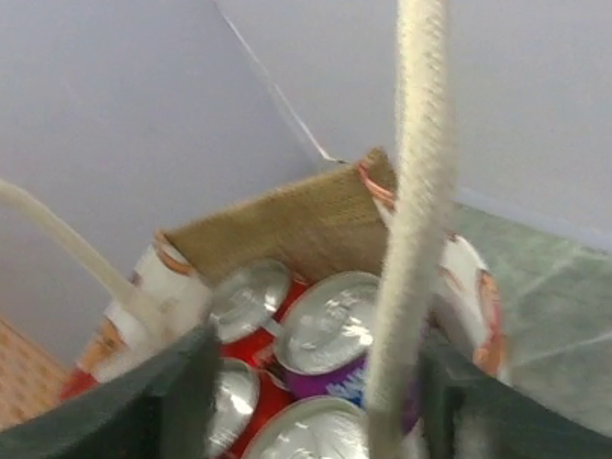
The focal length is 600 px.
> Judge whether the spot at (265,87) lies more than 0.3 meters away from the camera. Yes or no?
yes
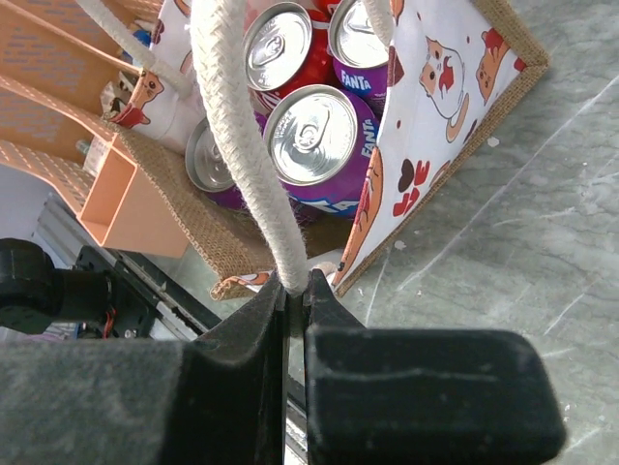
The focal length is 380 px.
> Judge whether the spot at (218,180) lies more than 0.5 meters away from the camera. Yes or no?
no
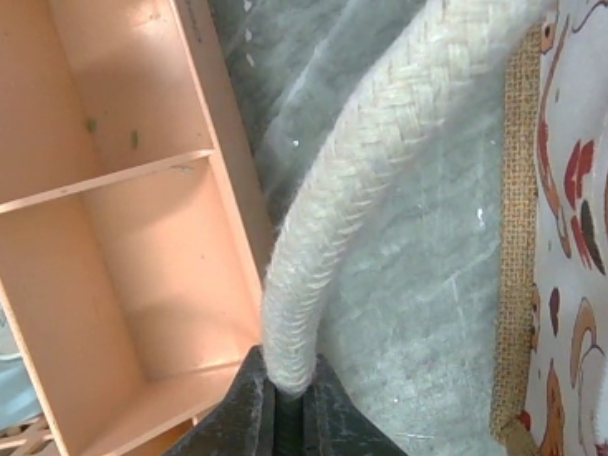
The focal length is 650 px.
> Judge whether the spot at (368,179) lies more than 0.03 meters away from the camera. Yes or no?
yes
